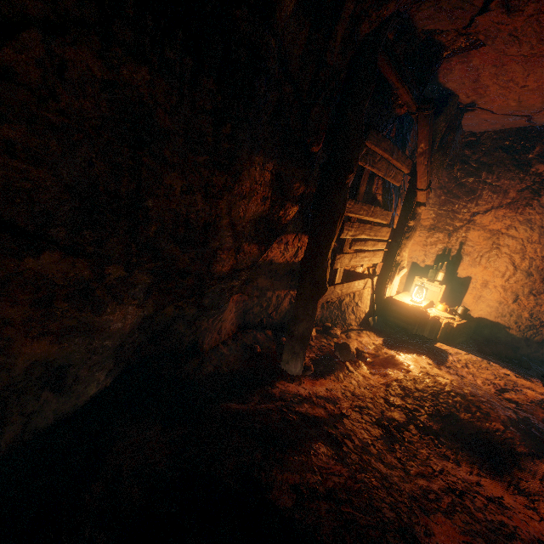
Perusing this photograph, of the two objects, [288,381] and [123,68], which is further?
[288,381]

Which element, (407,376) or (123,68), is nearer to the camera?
(123,68)

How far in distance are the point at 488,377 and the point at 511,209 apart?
3752mm

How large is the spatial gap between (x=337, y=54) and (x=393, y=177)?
8.32ft

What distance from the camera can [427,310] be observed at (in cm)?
571

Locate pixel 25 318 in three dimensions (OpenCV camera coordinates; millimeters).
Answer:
(-1819, 341, 2004)

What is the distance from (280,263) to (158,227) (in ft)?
7.01

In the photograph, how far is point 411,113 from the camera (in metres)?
4.25

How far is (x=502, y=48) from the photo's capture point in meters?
3.41

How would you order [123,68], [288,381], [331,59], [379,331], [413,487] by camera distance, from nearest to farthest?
[123,68], [413,487], [331,59], [288,381], [379,331]

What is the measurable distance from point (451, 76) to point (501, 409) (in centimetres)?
499

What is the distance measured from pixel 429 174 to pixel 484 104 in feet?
5.07

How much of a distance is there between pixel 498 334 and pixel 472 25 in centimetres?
557

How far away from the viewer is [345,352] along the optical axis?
4.22 metres

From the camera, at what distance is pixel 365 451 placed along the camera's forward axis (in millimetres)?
2646

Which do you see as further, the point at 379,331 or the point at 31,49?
the point at 379,331

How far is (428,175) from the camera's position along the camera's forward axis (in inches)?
196

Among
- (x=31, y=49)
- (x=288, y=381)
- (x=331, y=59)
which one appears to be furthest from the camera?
(x=288, y=381)

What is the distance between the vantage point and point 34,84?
1.58 metres

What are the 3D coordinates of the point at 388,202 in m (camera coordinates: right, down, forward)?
(2.35, -1.40, 5.50)

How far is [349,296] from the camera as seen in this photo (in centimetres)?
536

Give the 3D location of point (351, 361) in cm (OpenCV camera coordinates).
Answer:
(126, 142, 430)

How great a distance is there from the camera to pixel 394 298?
5.80 metres
